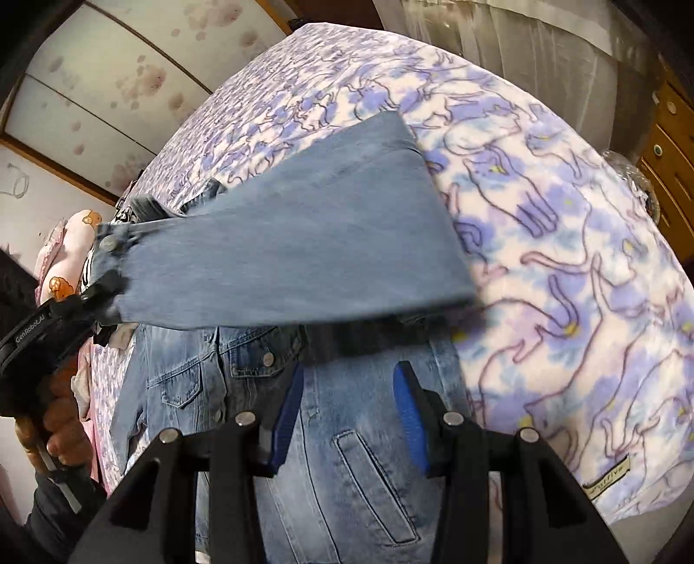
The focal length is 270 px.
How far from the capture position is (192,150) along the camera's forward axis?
684 millimetres

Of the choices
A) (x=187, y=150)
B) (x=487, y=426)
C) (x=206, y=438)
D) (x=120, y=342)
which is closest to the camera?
(x=206, y=438)

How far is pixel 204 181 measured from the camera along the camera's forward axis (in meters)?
0.505

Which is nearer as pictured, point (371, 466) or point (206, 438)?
point (206, 438)

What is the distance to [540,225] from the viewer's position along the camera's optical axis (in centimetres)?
18.3

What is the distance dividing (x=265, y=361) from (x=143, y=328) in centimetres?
40.1

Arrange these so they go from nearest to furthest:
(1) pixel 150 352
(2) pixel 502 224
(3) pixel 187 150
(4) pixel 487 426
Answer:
(4) pixel 487 426, (2) pixel 502 224, (1) pixel 150 352, (3) pixel 187 150

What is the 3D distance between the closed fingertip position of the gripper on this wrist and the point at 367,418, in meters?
0.108

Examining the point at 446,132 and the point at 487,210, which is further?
the point at 446,132

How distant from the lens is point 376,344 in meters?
0.228

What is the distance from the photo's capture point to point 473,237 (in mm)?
213

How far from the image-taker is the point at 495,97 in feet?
0.740

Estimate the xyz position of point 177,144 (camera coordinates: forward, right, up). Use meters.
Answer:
(0.888, -0.788, 0.717)

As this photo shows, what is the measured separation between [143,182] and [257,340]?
1.381 meters

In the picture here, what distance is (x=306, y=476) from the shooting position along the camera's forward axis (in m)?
0.221

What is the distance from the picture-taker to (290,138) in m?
0.386

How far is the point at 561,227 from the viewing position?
172mm

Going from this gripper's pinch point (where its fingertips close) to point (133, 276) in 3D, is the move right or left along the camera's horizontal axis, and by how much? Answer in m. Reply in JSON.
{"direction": "left", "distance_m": 0.187}

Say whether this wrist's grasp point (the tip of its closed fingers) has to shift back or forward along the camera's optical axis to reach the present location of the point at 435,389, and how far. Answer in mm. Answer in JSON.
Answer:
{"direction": "forward", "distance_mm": 61}

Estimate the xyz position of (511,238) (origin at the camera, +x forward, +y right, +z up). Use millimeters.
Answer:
(195, 142, 53)

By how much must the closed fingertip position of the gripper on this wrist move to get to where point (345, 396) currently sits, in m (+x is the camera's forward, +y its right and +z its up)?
(0.099, -0.003, -0.051)

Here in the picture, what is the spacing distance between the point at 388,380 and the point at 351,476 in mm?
98

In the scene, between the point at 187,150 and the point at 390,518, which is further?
the point at 187,150

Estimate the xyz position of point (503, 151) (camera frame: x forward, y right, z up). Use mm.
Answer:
(214, 165, 156)

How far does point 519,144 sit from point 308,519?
45.9cm

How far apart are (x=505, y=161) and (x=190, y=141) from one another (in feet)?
3.448

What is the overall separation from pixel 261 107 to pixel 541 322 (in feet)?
2.252
